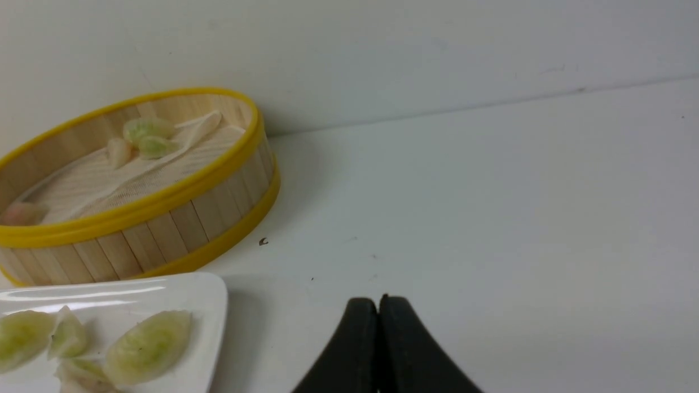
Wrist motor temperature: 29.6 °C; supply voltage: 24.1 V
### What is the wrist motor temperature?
The wrist motor temperature is 29.6 °C.

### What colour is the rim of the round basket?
Yellow

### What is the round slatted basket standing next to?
The basket is standing next to a plate with food pieces on it.

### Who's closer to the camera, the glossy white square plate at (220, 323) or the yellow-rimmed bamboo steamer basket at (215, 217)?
glossy white square plate

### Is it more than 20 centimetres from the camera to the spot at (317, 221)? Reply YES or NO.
YES

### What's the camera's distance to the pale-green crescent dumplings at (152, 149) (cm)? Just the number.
54.3

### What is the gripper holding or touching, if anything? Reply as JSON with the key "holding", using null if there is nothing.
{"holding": null}

